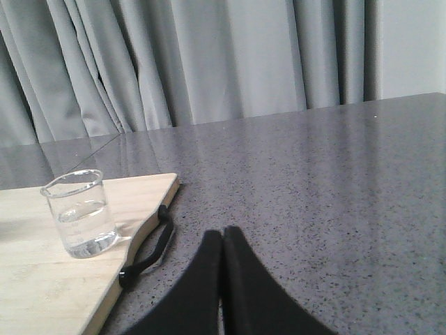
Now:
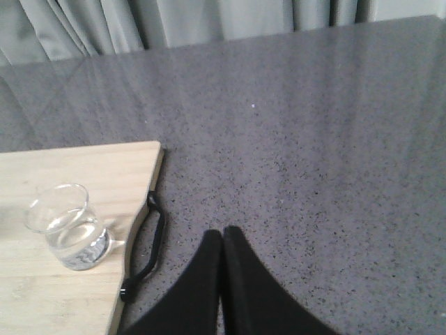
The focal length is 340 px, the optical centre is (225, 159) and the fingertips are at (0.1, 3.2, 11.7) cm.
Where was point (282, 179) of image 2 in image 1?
[293, 198]
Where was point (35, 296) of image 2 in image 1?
[34, 278]
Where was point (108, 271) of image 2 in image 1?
[110, 257]
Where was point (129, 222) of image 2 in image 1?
[138, 224]
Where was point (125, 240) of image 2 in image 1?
[132, 236]
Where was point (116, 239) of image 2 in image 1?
[122, 236]
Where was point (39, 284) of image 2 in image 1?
[40, 269]
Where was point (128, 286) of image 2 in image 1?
[128, 271]
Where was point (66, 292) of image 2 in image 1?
[65, 273]
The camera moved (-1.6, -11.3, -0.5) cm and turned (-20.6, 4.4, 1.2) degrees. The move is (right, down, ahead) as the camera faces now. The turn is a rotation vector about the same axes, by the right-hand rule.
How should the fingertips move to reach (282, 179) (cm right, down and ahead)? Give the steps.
Match in image 1: (293, 198)
Lens distortion: small
Without the rotation = (293, 198) rotated by (20.6, -4.4, -1.2) degrees = (267, 73)
Disparity in y = 73 - 179 = -106 px
Pixels from centre = 73 - 159 = -86 px
Depth = (focal length * move down - pixels from centre * move ahead) / disparity = (340 * (-11.3) - (-86) * (-0.5)) / (-106) = (-3842 - 43) / (-106) = -3885 / (-106) = 36.7 cm
Right of the camera = (x - centre x) * depth / focal length = (282 - 225) * 36.7 / 340 = 6.2 cm
Down from the camera = (y - centre y) * depth / focal length = (179 - 159) * 36.7 / 340 = 2.2 cm
Offset = (right, down, depth) - fingertips = (6.2, 2.2, 36.7) - (0.1, 3.2, 11.7) = (6.1, -1.0, 25.0) cm
Between the fingers? no
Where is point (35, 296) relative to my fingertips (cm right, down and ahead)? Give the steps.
Match in image 1: (34, 278)
Lens distortion: small
Without the rotation = (34, 278) rotated by (20.6, -4.4, -1.2) degrees = (12, 158)
Disparity in y = 158 - 296 = -138 px
Pixels from centre = 158 - 159 = -1 px
Depth = (focal length * move down - pixels from centre * move ahead) / disparity = (340 * (-11.3) - (-1) * (-0.5)) / (-138) = (-3842 - 0.5) / (-138) = -3842.5 / (-138) = 27.8 cm
Right of the camera ~ -15.3 cm
Down from the camera ~ 11.0 cm
Offset = (right, down, depth) - fingertips = (-15.3, 11.0, 27.8) - (0.1, 3.2, 11.7) = (-15.4, 7.8, 16.1) cm
Between the fingers? no
